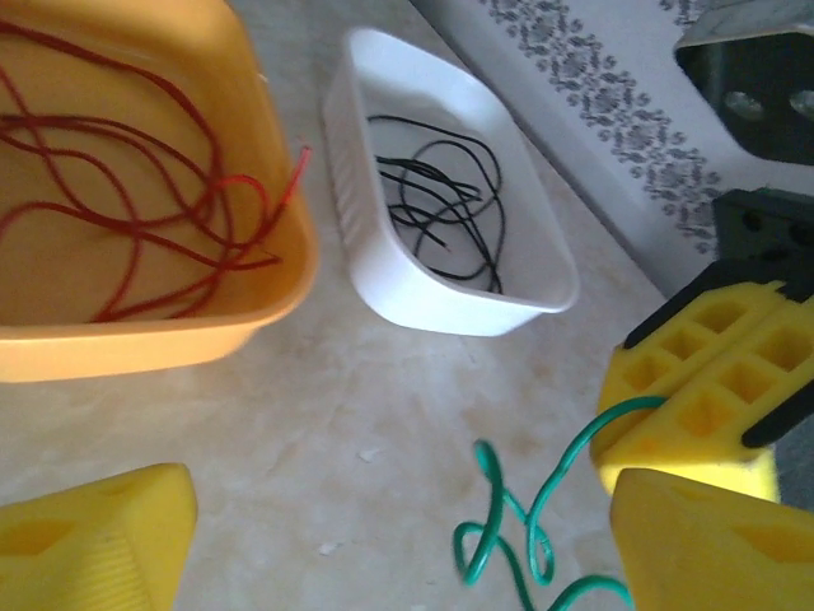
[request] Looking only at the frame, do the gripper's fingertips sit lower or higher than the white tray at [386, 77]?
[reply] lower
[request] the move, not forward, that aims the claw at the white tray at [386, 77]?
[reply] 1.4 cm to the left / 6.4 cm up
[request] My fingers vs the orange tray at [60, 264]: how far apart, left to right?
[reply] 16.0 cm to the left
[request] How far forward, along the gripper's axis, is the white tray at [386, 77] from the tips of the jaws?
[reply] 38.2 cm
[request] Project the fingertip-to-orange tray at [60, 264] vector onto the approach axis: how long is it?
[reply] 14.7 cm
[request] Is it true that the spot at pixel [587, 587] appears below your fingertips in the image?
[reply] yes
